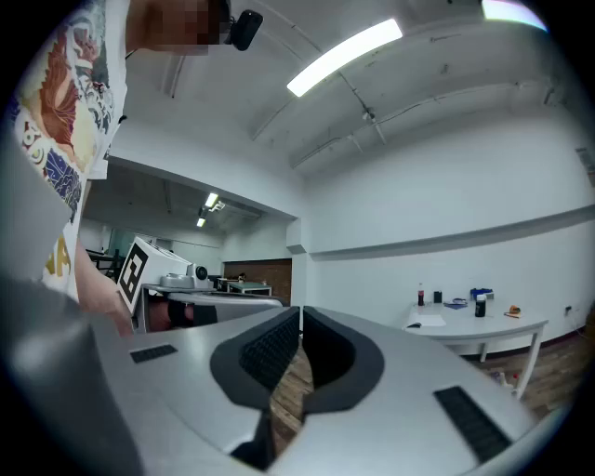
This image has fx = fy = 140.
Seen from the camera, point x=288, y=195 lies further off than point x=367, y=283 by about 0.72 meters.
Seen from the camera, point x=211, y=260 lies further off than point x=349, y=173 by about 3.95 meters.
Seen from the camera, point x=305, y=185 lies further off than point x=332, y=235 by about 0.69 meters.
From the lens, point x=359, y=255 is about 2.03 meters away.
